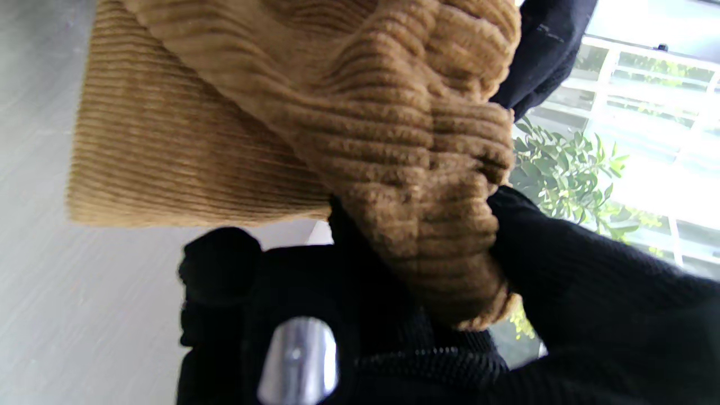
Query: In this picture, how far from the camera is the point at <522, 174>? (in millimeters) Roughly is fine. Number only.
Result: 618
Query: how far away is the point at <76, 268> from the camera in this shot
(in millimeters) Roughly is fine. Number only.
Result: 230
Query: What's the z-distance of the point at <44, 265> from the camera? (in millimeters) Roughly is fine. Number only.
Result: 209
Query: Estimate, in the real 3D scene, the distance from the point at <167, 246> to the point at <626, 160>. (in millimeters) Roughly is fine. Number only.
Result: 799
